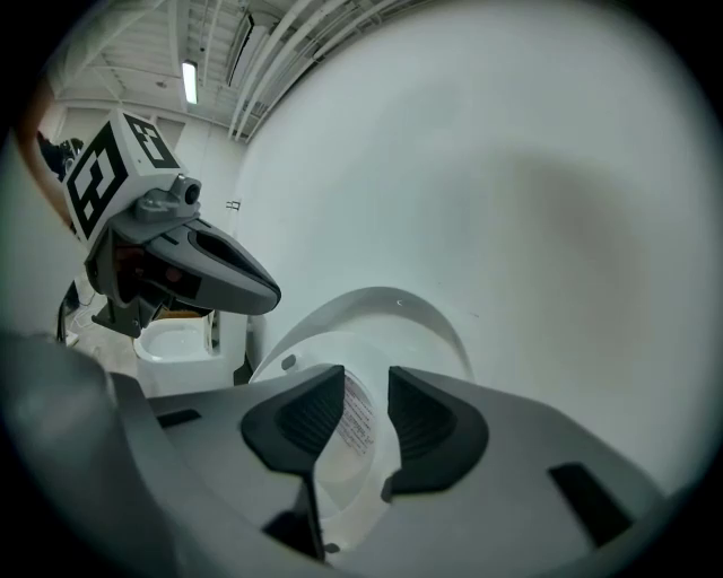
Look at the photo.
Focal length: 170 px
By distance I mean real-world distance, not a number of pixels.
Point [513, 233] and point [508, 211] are 1.3 inches apart.
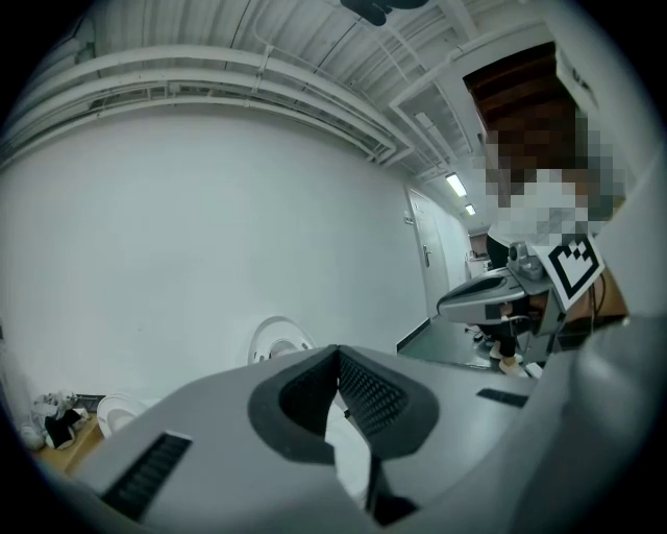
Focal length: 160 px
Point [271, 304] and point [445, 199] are 177.2 inches apart.
